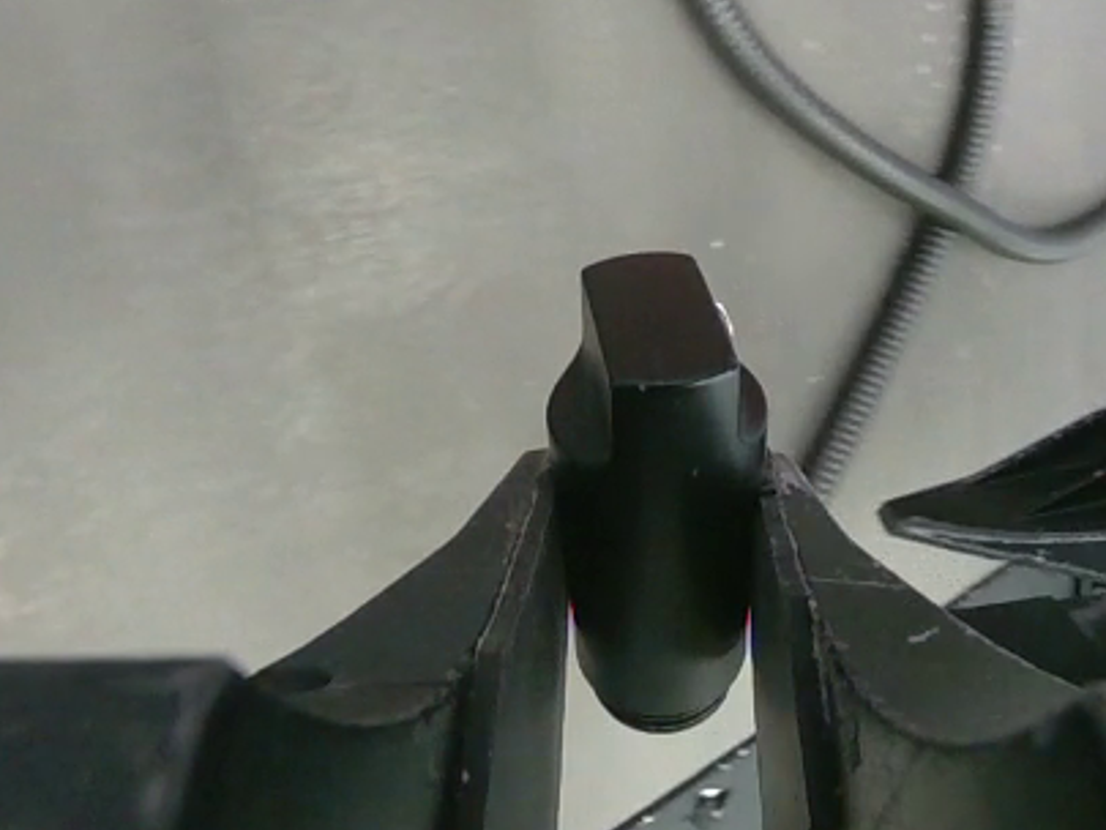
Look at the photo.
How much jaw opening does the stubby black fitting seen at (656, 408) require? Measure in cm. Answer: 2.4 centimeters.
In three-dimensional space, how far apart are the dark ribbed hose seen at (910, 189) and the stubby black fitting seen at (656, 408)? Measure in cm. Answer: 30.1 centimeters.
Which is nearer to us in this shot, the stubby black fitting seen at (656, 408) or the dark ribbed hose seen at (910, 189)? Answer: The stubby black fitting.
